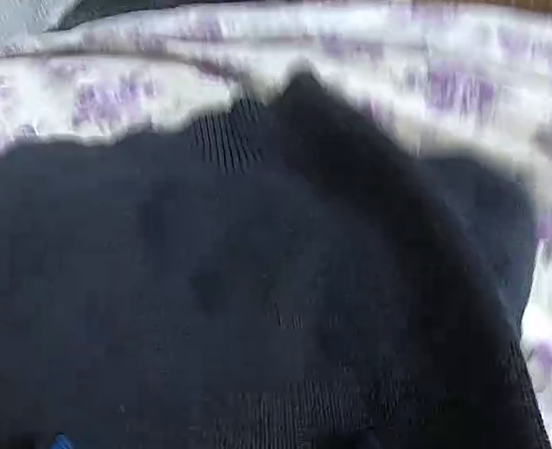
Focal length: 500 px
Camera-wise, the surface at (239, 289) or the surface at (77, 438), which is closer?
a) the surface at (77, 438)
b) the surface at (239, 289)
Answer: a
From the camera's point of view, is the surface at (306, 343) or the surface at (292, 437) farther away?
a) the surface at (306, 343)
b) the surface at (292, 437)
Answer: a
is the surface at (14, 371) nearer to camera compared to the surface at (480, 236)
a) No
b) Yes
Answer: b
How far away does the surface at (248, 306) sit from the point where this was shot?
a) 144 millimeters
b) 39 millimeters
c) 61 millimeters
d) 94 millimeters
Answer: a
